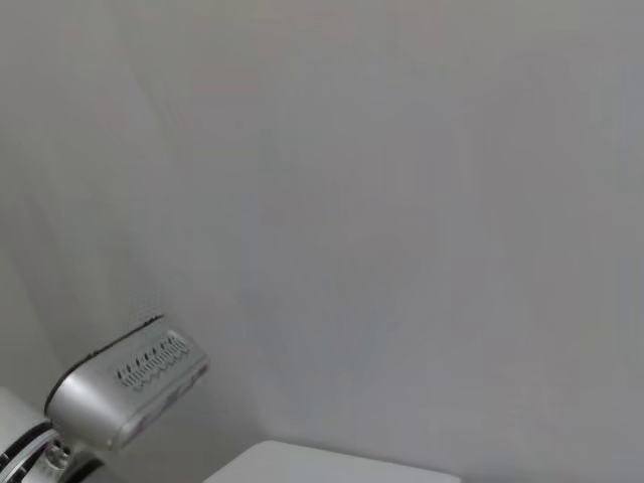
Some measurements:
Which of the surface at 259,355 and the surface at 267,217 is the camera farther from?
the surface at 259,355
Estimate the extra distance from the camera to the surface at 392,465 compared with the surface at 605,64. (in m)
0.300m
Is it the case that the surface at 599,410 is closer to the camera than the surface at 394,304?
yes
Checking: how far is the surface at 196,143 from my camera right now (m)?
0.640m
